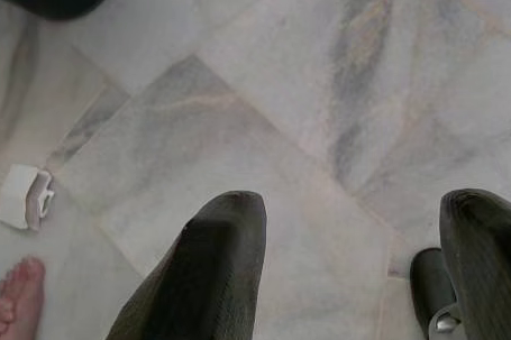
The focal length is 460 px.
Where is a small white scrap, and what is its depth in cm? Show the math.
Position in the image: (25, 198)
Opposite edges: (14, 227), (36, 167)
Size in pixels = √((36 - 14)² + (227 - 167)²) = 64 px
Actual size ≈ 11.2 cm
Distance from the camera = focal length × actual size / size in pixels = 460 × 11.2 / 64 = 80.5 cm
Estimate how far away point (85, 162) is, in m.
0.796
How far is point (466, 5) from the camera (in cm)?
66.9
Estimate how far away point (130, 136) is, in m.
0.777
